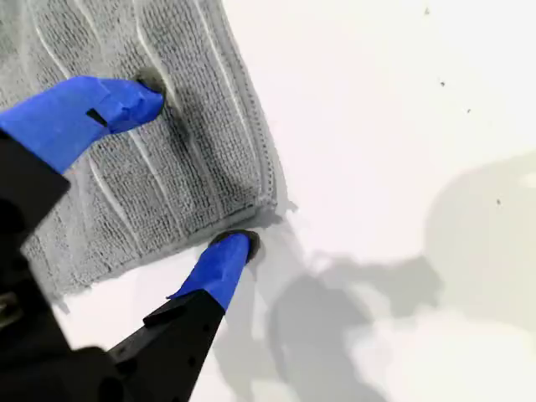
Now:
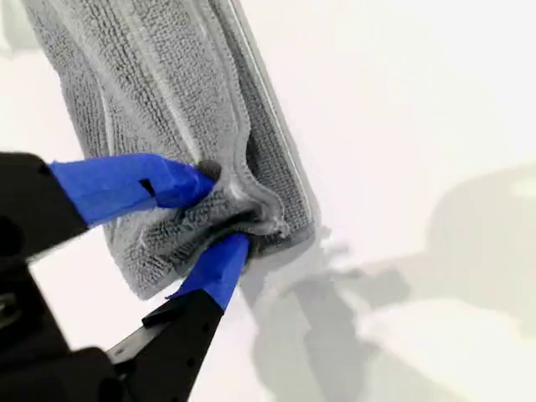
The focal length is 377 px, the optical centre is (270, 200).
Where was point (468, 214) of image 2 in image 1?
[276, 282]
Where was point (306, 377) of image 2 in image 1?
out of view
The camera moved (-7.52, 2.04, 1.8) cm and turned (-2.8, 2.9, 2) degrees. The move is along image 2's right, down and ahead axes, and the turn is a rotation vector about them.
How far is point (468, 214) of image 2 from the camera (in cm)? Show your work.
Same point in image 1: (276, 282)
Lens distortion: small
Without the rotation = (276, 282) rotated by (2.8, -2.9, -2) degrees = (259, 263)
Shift in x = 259 − 468 = -209 px
Pixels from centre = 259 − 270 = -11 px
Depth = (focal length × move right − pixels from centre × move ahead) / shift = (377 × (-7.52) − (-11) × 1.8) / (-209) = (-2835.04 − (-19.8)) / (-209) = -2815.24 / (-209) = 13.5 cm
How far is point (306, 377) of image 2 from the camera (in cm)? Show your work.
Same point in image 1: out of view, so can't triangulate
Depth ≈ 17.9 cm
